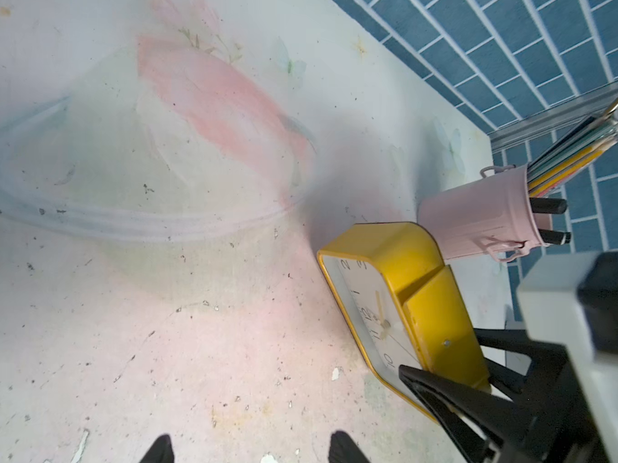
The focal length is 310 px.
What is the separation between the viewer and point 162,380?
174 mm

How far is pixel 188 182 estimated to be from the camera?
0.705 feet

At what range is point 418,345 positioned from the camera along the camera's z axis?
224 millimetres

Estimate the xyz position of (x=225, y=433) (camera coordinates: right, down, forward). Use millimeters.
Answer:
(-58, 133, 197)

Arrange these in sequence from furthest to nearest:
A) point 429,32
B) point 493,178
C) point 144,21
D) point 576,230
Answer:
1. point 576,230
2. point 429,32
3. point 493,178
4. point 144,21

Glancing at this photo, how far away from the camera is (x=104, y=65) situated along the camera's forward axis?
18.9 cm

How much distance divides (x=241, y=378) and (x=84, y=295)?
12.0 cm

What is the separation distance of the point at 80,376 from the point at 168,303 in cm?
6.1

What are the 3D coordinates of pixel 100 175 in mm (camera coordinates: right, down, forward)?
(-129, -33, 172)

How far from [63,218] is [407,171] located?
1.360ft

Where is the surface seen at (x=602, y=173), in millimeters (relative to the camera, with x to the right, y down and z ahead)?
(528, -95, 688)

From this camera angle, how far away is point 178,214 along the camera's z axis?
0.20 meters

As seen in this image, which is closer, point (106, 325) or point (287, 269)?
point (106, 325)

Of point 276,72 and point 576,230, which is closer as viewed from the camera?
point 276,72

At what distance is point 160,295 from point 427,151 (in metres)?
0.46

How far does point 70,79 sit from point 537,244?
469 millimetres

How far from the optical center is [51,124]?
0.522 ft

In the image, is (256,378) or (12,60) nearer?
(12,60)

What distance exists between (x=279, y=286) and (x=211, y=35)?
0.21 m

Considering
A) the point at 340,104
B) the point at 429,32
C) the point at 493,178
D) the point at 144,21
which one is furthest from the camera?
the point at 429,32

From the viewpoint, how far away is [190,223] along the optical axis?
0.686 ft

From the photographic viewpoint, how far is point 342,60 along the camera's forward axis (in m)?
0.40

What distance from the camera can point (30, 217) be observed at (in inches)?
5.59
